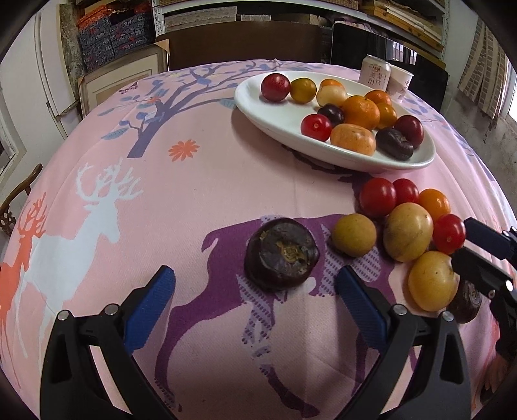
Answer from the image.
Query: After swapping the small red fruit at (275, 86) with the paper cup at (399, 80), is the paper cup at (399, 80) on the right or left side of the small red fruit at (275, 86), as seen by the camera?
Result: left
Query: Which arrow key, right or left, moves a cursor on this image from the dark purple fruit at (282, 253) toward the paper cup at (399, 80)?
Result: right
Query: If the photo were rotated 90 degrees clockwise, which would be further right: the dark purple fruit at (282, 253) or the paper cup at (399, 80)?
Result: the paper cup
